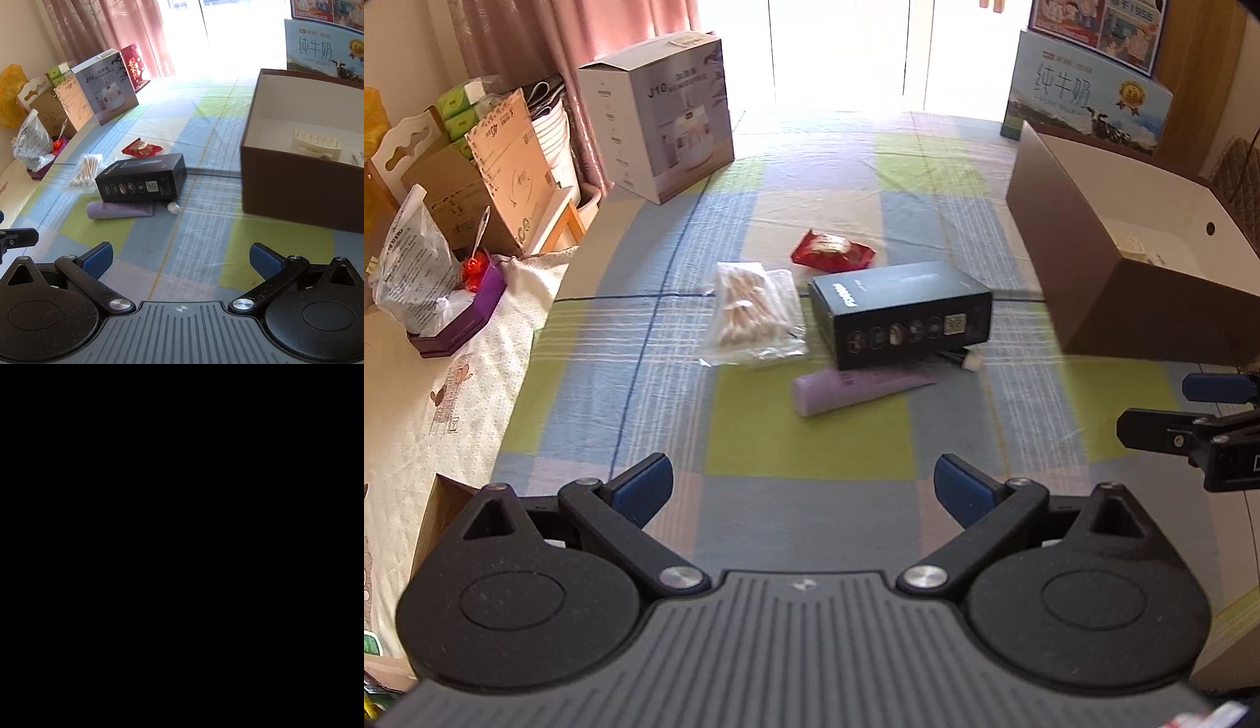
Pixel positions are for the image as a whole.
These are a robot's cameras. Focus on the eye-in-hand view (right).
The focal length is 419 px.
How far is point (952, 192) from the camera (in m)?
0.48
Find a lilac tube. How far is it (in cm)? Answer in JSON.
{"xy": [857, 389], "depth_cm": 30.0}
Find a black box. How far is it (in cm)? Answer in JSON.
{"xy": [902, 310], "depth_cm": 28.6}
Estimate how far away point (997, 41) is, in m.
1.22
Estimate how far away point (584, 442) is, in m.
0.30
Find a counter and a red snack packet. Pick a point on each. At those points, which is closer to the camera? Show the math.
Counter: at (813, 436), depth ≈ 30.0 cm
Red snack packet: at (832, 249), depth ≈ 37.6 cm
Compare the depths: 30.0 < 37.6
Answer: counter
